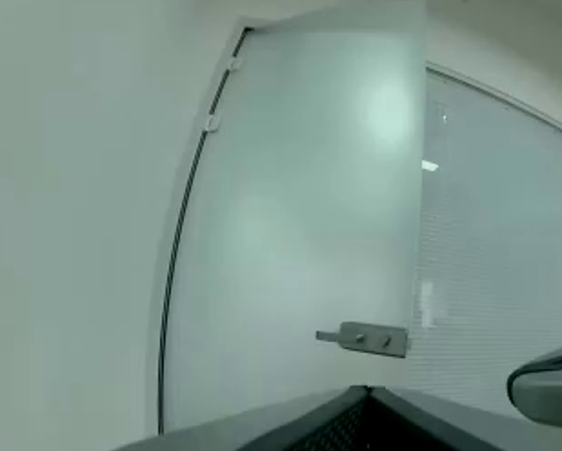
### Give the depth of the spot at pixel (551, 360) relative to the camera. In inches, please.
3.3

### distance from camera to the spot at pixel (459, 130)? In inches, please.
44.7

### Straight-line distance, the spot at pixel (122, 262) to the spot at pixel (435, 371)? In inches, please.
49.0

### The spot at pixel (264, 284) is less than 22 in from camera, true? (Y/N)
N

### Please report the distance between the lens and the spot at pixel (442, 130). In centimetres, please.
113.7

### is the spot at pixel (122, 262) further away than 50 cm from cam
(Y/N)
Y

